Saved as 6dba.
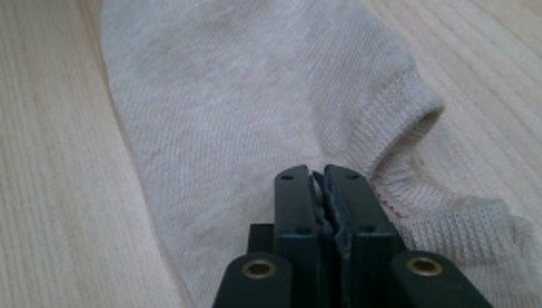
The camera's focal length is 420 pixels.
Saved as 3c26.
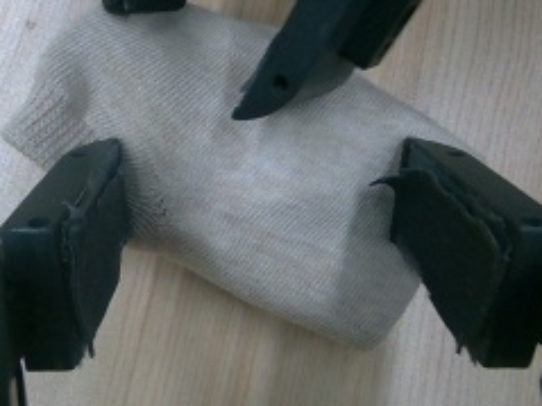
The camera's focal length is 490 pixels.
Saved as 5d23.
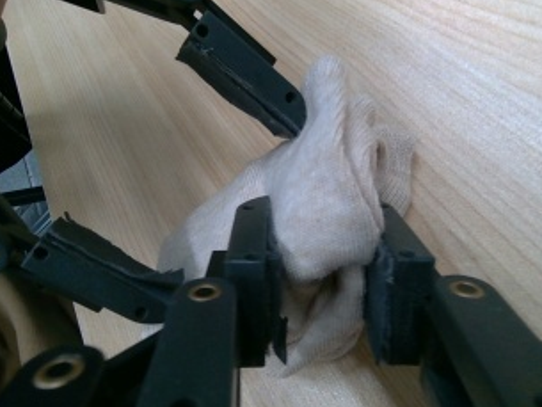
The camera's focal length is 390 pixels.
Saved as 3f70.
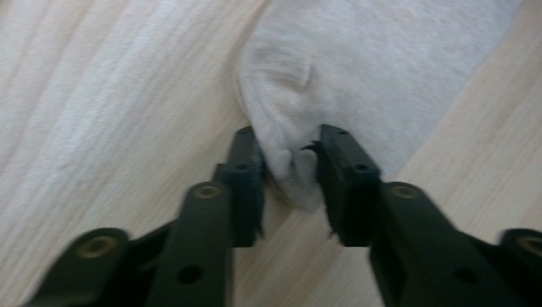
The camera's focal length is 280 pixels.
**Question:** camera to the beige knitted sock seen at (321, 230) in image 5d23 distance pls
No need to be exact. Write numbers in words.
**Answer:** Seven centimetres

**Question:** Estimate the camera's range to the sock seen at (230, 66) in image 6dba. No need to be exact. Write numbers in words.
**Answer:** Thirteen centimetres

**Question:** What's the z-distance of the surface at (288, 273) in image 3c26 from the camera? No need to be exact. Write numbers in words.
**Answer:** Nine centimetres

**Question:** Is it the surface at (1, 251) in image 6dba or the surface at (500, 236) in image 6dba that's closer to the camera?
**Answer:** The surface at (500, 236) in image 6dba

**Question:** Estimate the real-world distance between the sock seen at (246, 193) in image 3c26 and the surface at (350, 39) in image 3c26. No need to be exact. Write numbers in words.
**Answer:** Three centimetres

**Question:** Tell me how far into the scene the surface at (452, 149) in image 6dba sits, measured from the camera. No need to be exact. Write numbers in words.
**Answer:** Twelve centimetres

